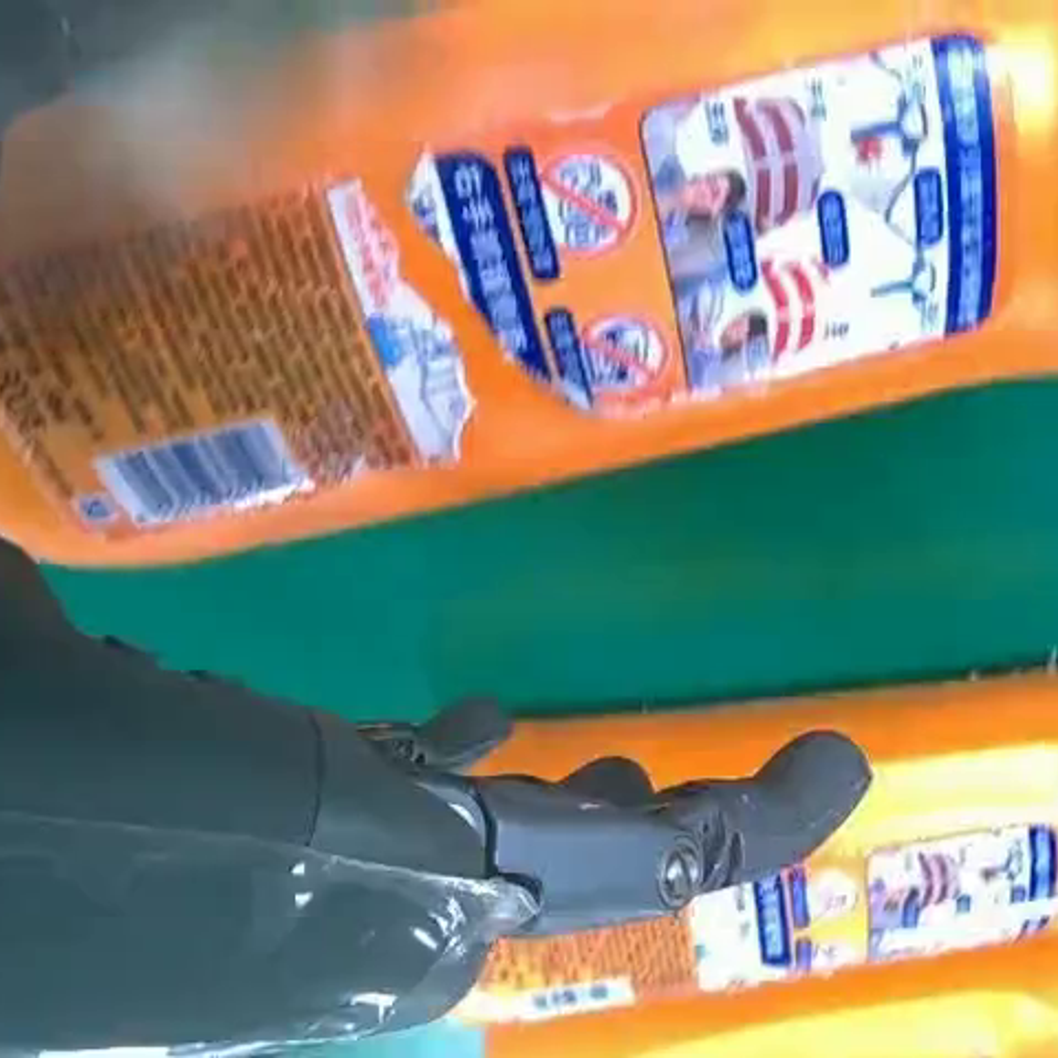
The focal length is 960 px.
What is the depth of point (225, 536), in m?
0.17
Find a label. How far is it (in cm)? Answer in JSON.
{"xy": [715, 241], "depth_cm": 14.1}
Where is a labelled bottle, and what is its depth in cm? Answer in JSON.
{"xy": [1052, 997], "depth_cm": 31.2}
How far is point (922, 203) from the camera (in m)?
0.14
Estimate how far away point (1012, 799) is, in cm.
24.4
